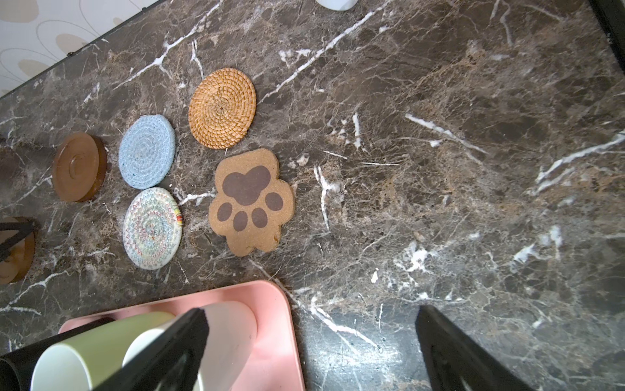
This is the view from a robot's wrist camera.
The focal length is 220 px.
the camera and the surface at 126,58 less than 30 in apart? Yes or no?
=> yes
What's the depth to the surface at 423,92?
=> It's roughly 236 mm from the lens.
